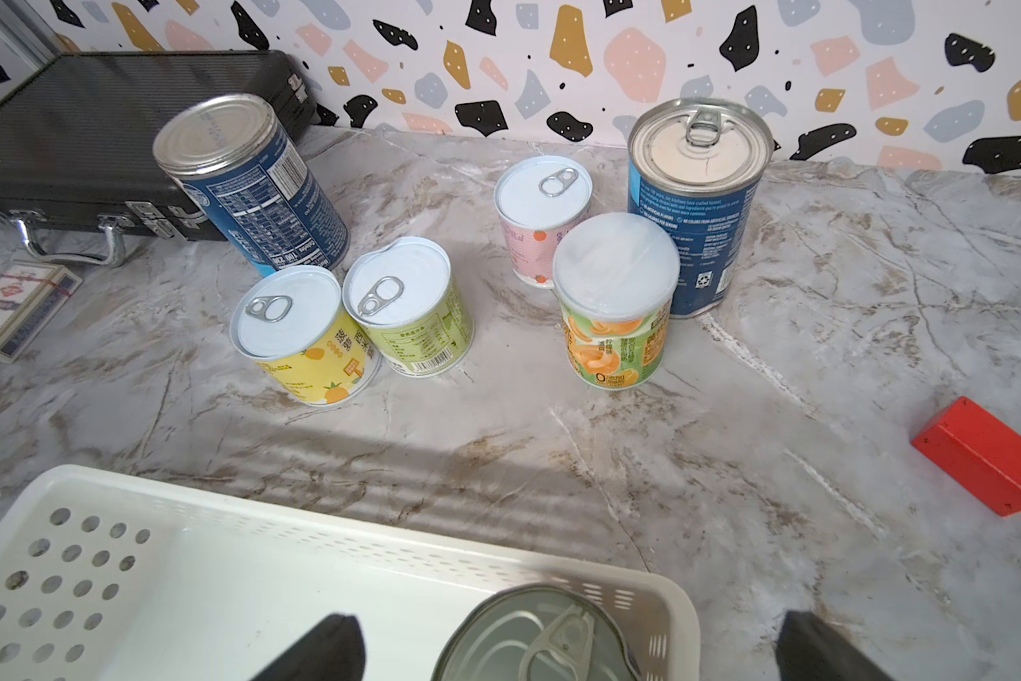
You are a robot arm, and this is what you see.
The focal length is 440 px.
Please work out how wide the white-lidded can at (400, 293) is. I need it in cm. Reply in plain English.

The physical width of the white-lidded can at (400, 293) comes out to 6.4 cm.

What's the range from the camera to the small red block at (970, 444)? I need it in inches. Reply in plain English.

Looking through the camera, the small red block at (970, 444) is about 9.9 in away.

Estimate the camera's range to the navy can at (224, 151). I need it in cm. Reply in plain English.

The z-distance from the camera to the navy can at (224, 151) is 30.9 cm.

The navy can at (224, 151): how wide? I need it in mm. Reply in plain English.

The width of the navy can at (224, 151) is 80 mm.

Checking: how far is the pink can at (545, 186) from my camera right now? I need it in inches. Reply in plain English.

The z-distance from the camera to the pink can at (545, 186) is 13.4 in.

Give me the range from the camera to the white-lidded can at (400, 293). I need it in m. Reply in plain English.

The white-lidded can at (400, 293) has a depth from the camera of 0.299 m.

